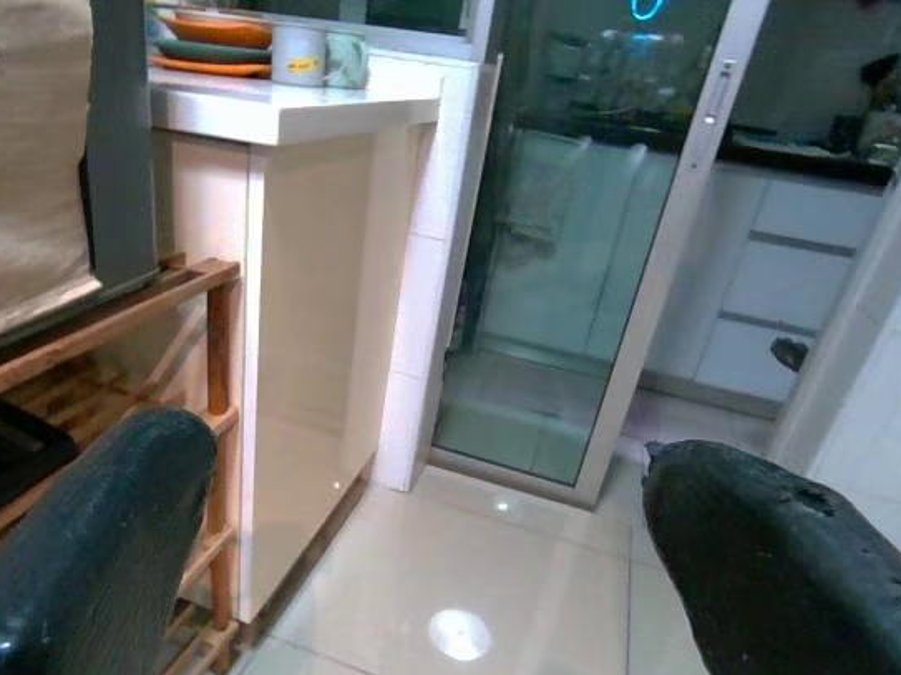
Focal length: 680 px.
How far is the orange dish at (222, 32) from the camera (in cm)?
98.3
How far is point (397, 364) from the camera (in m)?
1.290
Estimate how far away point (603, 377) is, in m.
1.334
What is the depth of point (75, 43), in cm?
44.4
